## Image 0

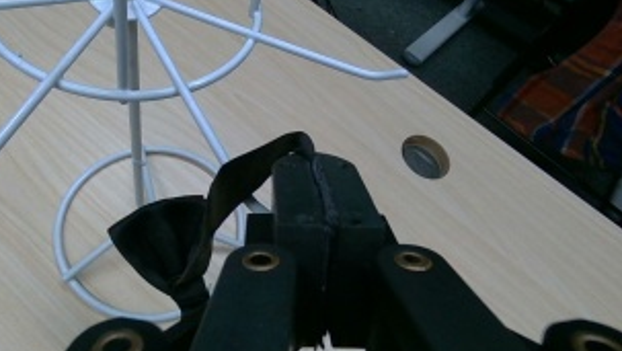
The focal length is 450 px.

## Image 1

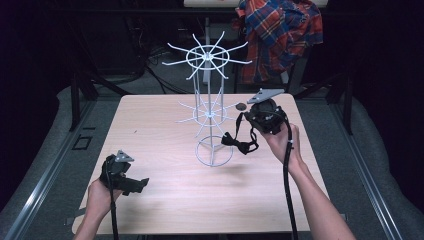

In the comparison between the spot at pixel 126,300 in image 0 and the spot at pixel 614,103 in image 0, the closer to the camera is the spot at pixel 126,300 in image 0.
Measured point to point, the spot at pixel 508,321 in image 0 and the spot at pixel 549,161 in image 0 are 110 centimeters apart.
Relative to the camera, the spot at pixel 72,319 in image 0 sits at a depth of 28 centimeters.
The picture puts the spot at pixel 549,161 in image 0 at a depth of 133 centimeters.
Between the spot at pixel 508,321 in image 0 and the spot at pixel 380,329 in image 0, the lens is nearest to the spot at pixel 380,329 in image 0.
